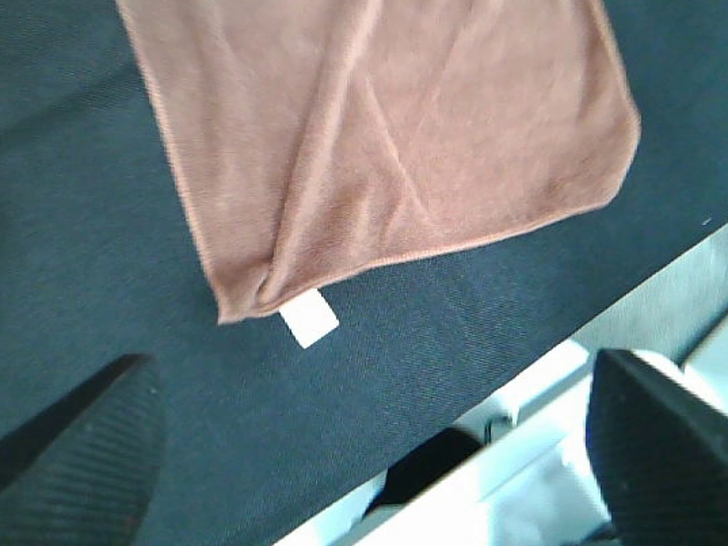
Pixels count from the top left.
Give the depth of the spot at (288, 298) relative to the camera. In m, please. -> ~0.418 m
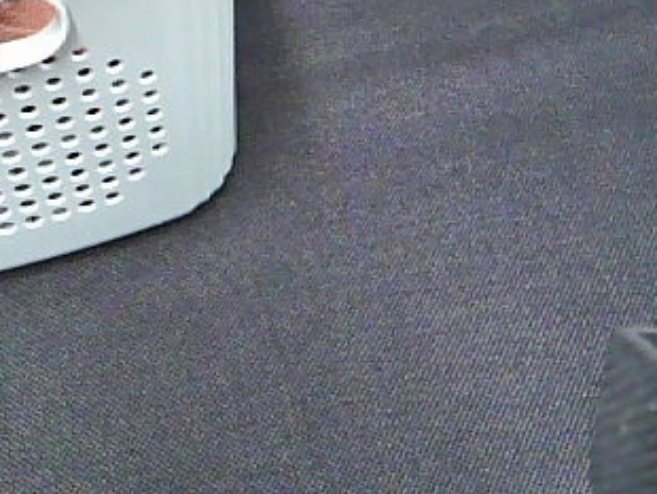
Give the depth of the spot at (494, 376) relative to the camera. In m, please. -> ~0.402 m
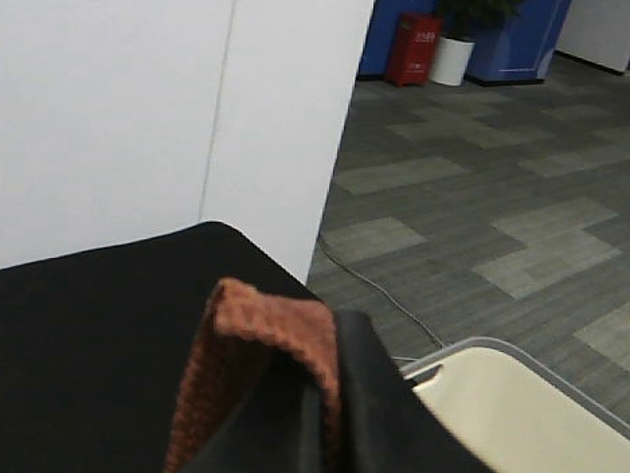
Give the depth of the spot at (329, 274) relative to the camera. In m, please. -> ~2.635 m
